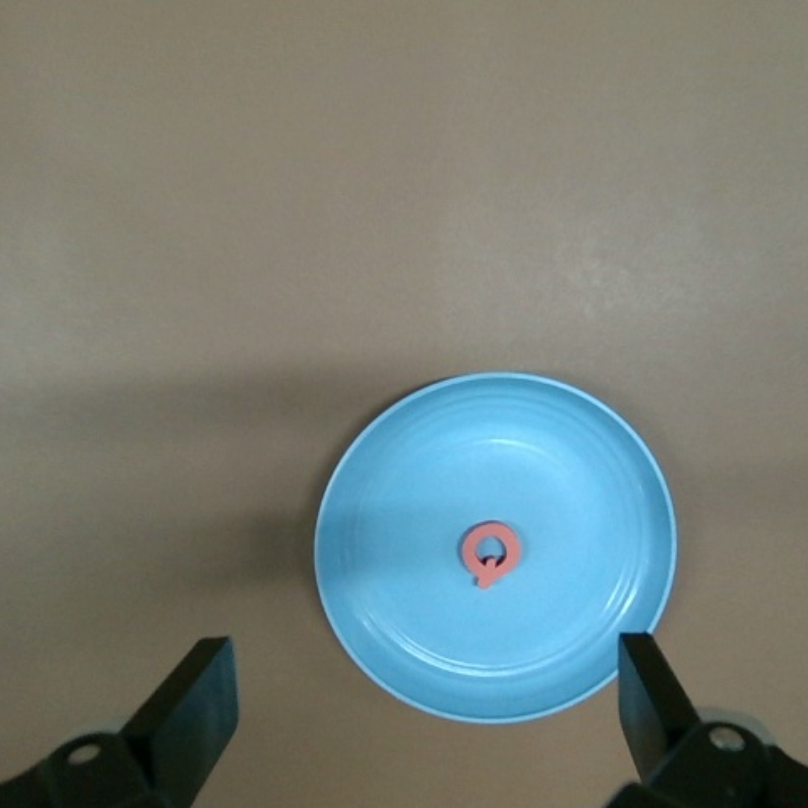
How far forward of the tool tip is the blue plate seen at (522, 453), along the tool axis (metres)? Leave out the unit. 0.204
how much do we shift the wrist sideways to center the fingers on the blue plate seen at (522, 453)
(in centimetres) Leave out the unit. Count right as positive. 4.1
